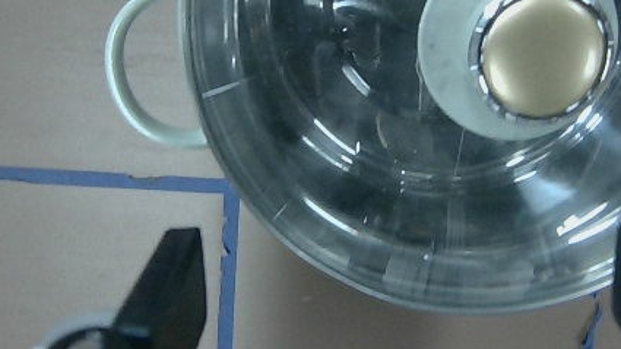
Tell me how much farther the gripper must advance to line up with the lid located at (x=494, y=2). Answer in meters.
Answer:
0.06 m from the fingertips.
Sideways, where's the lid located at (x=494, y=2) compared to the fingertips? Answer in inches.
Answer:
Something like 1 in to the right.
